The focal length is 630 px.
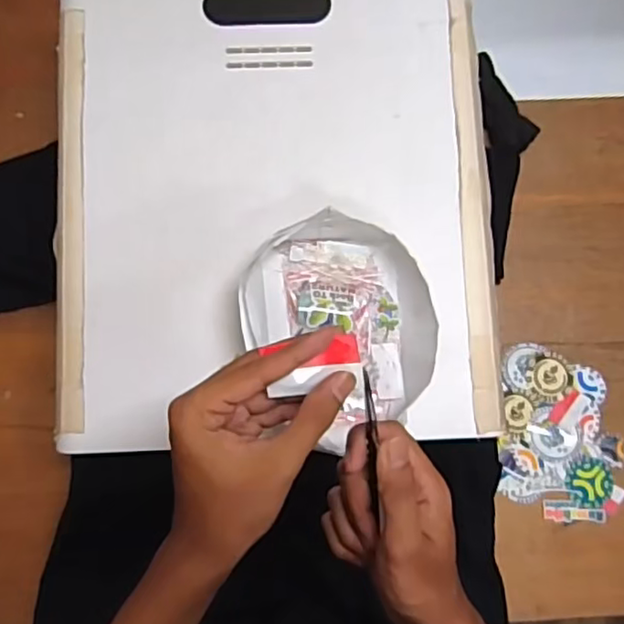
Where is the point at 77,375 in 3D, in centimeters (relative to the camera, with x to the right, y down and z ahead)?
(-20.9, 5.6, 54.8)

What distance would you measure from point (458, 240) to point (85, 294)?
34.5cm

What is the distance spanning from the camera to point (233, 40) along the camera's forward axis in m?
0.61

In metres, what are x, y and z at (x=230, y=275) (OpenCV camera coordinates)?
(-0.074, -0.033, 0.562)

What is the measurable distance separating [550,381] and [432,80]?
0.36 m

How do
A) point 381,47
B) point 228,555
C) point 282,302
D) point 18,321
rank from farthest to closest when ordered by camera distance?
point 18,321 → point 381,47 → point 282,302 → point 228,555

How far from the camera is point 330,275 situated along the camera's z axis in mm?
567

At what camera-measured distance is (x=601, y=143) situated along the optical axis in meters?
0.80

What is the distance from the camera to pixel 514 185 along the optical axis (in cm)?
77.8

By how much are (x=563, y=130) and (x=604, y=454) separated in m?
0.39

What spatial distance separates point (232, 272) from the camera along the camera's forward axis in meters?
0.56

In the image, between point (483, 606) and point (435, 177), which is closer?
point (435, 177)

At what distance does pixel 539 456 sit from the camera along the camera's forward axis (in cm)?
71.5

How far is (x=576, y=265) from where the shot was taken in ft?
2.52

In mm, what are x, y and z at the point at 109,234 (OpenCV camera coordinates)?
(-185, -70, 565)

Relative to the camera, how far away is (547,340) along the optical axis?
2.462 feet

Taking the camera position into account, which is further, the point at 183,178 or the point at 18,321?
the point at 18,321

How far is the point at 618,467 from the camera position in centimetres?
72.7

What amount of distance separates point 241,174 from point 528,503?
0.48 metres

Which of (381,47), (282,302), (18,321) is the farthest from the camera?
(18,321)

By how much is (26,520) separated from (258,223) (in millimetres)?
416

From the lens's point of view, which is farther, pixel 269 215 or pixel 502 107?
pixel 502 107

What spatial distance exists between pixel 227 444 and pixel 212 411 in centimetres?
2.0
